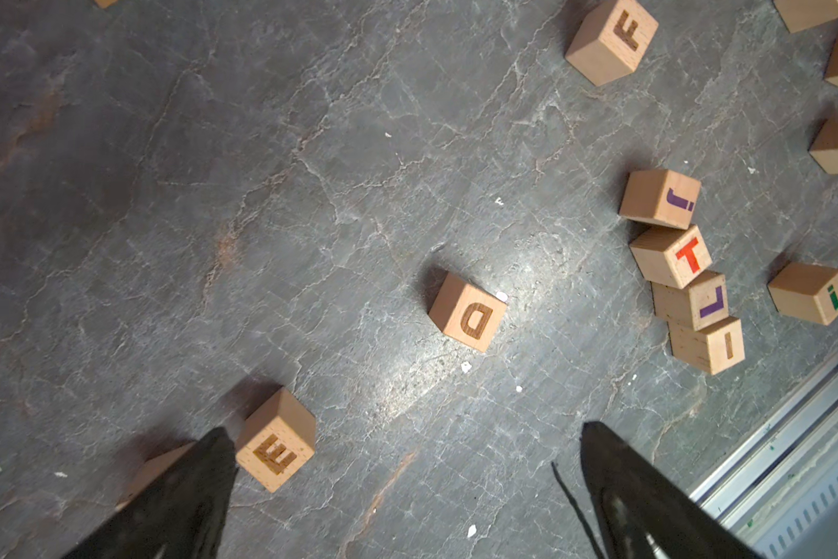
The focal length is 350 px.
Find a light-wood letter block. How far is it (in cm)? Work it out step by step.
Location: (618, 27)
Endpoints: (586, 16), (639, 62)
Apparent span = sqrt((639 - 586)**2 + (62 - 16)**2) = 70 px
Physical span ~ 4.1 cm
Depth = focal length * physical span / apparent span = 350 * 4.1 / 70 = 20.5 cm
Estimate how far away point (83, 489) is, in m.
0.192
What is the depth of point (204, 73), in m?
0.180
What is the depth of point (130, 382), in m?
0.190
